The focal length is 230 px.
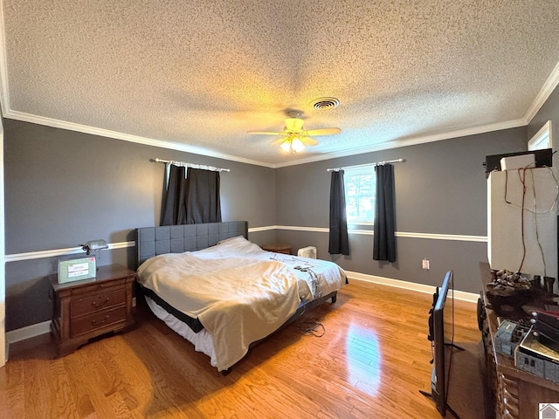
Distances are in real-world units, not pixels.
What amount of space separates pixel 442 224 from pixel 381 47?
291cm

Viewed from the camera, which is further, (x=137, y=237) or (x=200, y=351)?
(x=137, y=237)

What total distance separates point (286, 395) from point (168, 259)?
215 cm

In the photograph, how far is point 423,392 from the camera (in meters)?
1.69

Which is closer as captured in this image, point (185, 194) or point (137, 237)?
point (137, 237)

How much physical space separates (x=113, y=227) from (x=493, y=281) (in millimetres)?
4067

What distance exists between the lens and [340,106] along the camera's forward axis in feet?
7.68

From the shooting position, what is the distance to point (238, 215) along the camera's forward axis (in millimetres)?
4656

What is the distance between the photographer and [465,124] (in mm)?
2951

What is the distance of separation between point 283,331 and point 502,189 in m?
2.33

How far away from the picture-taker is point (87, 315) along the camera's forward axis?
2.31m

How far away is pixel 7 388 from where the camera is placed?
175 cm

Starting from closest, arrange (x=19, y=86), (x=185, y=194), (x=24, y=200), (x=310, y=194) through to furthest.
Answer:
(x=19, y=86), (x=24, y=200), (x=185, y=194), (x=310, y=194)

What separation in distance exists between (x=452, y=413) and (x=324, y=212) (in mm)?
3403

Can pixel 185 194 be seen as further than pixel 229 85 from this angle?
Yes

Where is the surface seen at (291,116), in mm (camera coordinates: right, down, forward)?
(131, -1030, 2537)

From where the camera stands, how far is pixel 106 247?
9.03 feet

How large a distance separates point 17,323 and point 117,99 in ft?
8.36

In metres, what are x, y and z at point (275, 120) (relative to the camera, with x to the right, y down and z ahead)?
(-0.05, -1.05, 2.71)

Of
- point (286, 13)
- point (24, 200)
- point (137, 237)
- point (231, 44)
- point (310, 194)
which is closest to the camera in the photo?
point (286, 13)

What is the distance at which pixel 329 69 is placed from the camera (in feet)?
5.56

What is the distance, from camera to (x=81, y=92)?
2.01 m

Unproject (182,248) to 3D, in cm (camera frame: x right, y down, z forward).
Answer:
(-154, 62, 366)
